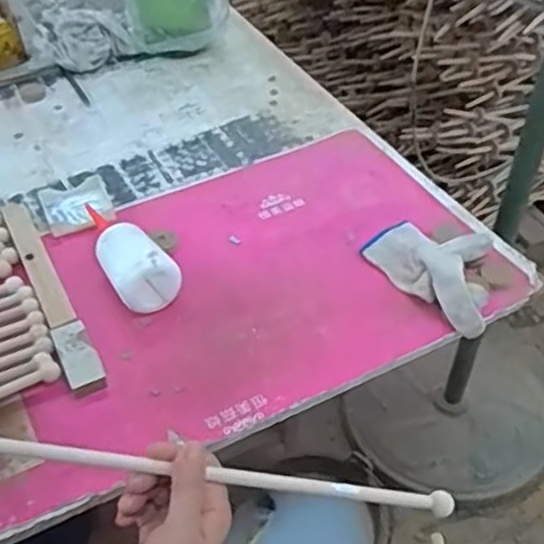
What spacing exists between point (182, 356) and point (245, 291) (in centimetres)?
10.3

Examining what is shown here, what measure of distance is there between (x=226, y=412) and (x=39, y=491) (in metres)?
0.168

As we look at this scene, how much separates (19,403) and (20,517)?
0.381 feet

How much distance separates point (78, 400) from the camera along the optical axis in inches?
25.29

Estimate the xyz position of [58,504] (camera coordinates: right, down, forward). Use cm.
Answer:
(-17.4, 18.9, 56.7)

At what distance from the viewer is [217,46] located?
42.55 inches

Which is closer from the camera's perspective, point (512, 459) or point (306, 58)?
point (512, 459)

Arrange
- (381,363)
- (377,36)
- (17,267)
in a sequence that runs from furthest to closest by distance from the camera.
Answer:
(377,36)
(17,267)
(381,363)

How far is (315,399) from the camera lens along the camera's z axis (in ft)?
2.089

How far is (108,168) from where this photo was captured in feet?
2.947

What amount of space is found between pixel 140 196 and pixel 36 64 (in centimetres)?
33.4

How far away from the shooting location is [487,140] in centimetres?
141.4

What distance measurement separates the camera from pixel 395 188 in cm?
83.7

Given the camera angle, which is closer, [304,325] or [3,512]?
[3,512]

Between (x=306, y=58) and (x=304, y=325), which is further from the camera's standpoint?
(x=306, y=58)

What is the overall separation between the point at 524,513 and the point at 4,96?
1.076m

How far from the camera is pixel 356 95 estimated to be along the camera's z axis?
161.0 cm

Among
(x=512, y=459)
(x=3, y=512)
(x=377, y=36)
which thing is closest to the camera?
(x=3, y=512)

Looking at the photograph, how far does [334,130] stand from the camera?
937mm

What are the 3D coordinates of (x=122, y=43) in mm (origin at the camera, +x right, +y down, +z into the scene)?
(-220, -335, 1077)

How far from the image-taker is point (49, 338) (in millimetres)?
680

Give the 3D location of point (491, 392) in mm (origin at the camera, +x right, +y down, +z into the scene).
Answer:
(433, 238, 1376)

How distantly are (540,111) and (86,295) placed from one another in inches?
23.52
